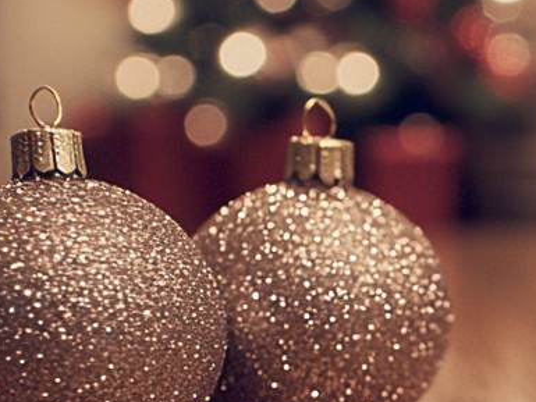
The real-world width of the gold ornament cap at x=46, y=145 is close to 12 millimetres.
